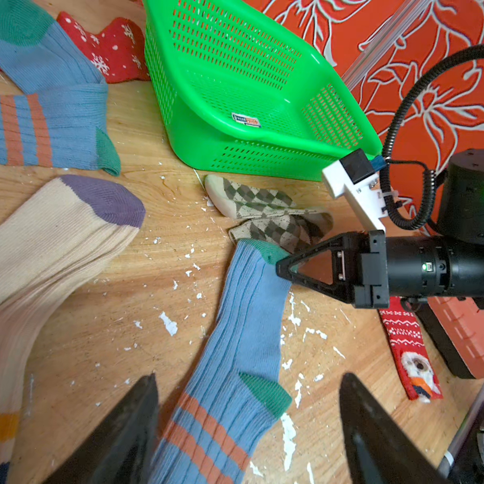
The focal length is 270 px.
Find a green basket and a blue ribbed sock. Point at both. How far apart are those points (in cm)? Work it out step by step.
Green basket: at (260, 109), depth ≈ 48.3 cm
Blue ribbed sock: at (233, 400), depth ≈ 21.8 cm
Gap in the image plane ≈ 33.4 cm
Depth gap = 48.3 − 21.8 = 26.5 cm
Distance = √(gap in the image plane² + depth gap²) = √(33.4² + 26.5²) = 42.6 cm
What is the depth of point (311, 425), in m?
0.251
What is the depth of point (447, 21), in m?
0.618
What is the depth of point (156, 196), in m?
0.282
